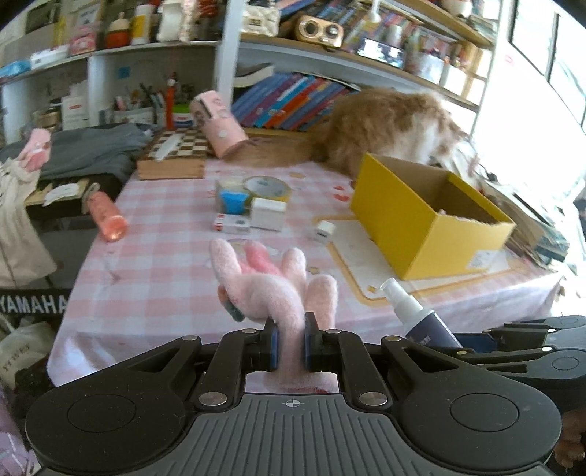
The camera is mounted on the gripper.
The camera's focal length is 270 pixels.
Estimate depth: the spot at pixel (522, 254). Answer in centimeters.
about 55.1 cm
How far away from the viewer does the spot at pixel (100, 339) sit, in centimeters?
about 23.2 cm
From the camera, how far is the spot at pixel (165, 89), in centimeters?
about 73.5 cm
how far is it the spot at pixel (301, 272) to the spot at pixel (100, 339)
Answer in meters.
about 0.236 m
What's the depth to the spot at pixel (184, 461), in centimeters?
about 3.8 cm
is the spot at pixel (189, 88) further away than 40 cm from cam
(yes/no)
yes
